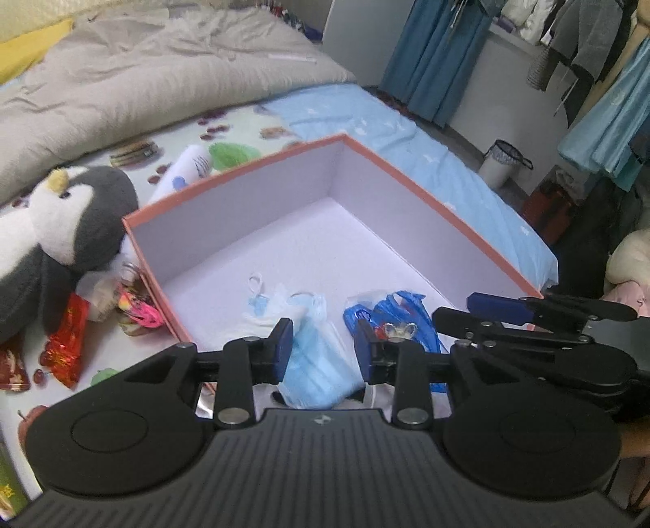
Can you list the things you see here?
There is an open box with face masks and a blue plastic bundle in it, a plush penguin, shiny red wrappers, a bed with bedding, a small waste bin, hanging clothes and a black two-jawed gripper.
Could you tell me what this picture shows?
A black gripper reaches over an open box holding face masks and a blue plastic bundle, in a bedroom with a plush penguin beside the box and clothes hanging in the background.
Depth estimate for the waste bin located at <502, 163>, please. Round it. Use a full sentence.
From the look of it, the waste bin located at <502, 163> is 165 cm from the camera.
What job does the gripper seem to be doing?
Seemingly picking up or placing items in a box.
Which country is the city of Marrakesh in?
Marrakesh is in Morocco.
